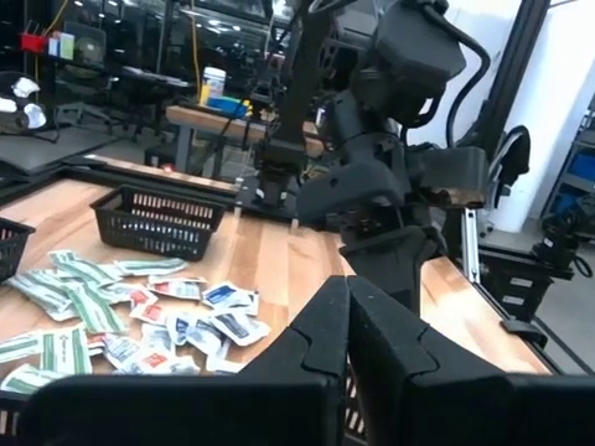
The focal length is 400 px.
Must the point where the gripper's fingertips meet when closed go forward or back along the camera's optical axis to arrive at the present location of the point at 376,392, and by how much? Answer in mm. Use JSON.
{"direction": "back", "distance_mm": 34}

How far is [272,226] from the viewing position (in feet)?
2.368

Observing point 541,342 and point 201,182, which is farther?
point 201,182

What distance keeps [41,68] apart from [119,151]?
994 millimetres

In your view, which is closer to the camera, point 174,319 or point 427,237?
point 427,237

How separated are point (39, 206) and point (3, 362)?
1.152 feet

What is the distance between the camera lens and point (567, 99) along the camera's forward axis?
3267 millimetres

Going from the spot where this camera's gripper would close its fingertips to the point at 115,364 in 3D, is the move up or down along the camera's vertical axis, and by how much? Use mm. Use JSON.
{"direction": "down", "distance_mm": 93}

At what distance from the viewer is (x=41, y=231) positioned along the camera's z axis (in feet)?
1.689

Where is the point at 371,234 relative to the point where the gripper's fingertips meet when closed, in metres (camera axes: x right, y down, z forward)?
(0.039, -0.012, 0.177)

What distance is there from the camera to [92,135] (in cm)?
411.2

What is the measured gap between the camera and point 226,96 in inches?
82.50

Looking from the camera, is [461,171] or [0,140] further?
[0,140]

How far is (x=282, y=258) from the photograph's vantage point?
60.2 cm

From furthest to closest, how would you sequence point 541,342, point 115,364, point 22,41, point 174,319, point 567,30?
point 22,41
point 567,30
point 541,342
point 174,319
point 115,364

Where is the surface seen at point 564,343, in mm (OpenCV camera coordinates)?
(1529, 691, 2218)

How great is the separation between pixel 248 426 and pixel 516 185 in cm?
390.1

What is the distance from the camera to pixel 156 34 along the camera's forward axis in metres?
3.608

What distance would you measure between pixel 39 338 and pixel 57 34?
156.78 inches

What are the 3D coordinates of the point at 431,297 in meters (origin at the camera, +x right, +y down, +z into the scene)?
(0.199, 0.111, 0.584)

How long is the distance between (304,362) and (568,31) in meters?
4.128

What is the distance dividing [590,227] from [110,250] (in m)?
0.839

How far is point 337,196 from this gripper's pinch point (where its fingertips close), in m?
0.141

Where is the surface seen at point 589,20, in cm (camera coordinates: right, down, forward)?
(235.7, -163.7, 313.9)

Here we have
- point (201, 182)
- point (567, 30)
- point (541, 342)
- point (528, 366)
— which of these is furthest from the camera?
point (567, 30)

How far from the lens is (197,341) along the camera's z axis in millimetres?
350

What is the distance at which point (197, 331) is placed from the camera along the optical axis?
365 millimetres
